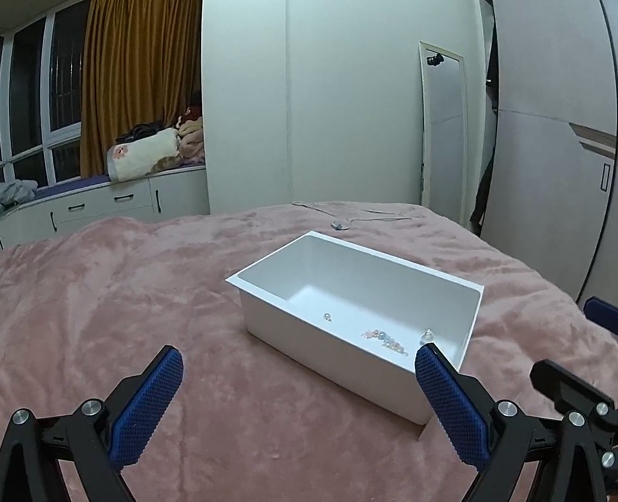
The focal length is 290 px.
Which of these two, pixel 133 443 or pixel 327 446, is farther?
pixel 327 446

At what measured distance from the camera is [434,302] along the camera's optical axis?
372 millimetres

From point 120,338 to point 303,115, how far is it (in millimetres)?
1268

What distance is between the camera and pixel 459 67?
4.629ft

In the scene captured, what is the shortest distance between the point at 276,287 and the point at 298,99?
1131 millimetres

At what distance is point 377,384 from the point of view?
0.894ft

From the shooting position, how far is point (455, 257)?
58.2 centimetres

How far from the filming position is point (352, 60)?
125.0 centimetres

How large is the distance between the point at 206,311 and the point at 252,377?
0.16 m

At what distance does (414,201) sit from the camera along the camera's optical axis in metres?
1.70

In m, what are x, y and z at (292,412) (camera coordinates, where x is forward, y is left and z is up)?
(0.281, 0.017, -0.176)

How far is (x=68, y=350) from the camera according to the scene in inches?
11.09

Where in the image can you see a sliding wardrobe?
(577,130)

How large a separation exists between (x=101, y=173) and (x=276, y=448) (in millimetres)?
2259

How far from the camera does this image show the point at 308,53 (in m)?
1.17

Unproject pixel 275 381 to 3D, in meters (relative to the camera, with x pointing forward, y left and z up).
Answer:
(0.321, 0.040, -0.156)

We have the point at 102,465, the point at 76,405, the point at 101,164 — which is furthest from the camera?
the point at 101,164

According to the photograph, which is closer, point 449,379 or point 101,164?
point 449,379
